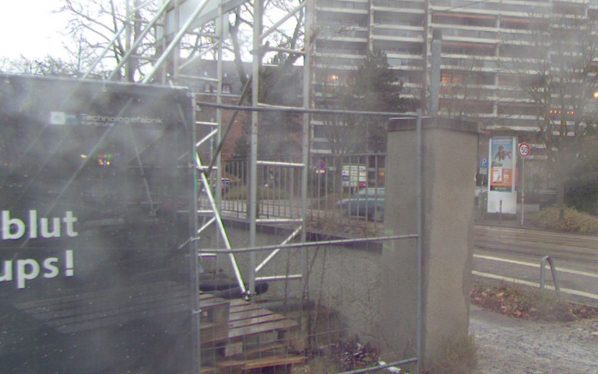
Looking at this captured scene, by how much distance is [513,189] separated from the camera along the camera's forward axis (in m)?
29.3

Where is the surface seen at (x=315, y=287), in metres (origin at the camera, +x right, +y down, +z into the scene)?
(0.17, 0.94, 5.94)

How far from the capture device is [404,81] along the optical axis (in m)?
60.9

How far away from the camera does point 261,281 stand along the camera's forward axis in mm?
6138

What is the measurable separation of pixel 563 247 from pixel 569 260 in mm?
2534

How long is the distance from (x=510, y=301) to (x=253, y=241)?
11.4ft

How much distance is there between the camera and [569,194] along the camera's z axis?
102ft

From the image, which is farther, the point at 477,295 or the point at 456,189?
the point at 456,189

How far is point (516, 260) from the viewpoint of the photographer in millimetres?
12691

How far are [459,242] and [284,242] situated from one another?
1066cm

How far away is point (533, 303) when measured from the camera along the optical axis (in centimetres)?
776

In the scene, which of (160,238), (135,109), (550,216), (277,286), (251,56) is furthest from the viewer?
(135,109)

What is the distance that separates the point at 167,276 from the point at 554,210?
70.3ft

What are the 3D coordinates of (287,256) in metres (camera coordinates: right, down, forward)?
(-0.11, 0.70, 6.44)

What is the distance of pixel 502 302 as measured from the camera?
7.84 meters

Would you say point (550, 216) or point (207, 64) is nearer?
point (207, 64)

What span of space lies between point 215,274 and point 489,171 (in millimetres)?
24394

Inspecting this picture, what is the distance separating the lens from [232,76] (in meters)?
17.0

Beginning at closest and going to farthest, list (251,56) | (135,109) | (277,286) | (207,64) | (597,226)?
1. (277,286)
2. (207,64)
3. (251,56)
4. (597,226)
5. (135,109)

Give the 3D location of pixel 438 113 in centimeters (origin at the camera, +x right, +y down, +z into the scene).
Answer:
(1119, -565, 4802)

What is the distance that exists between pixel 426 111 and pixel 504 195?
2562cm

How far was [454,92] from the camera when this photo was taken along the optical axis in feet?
196
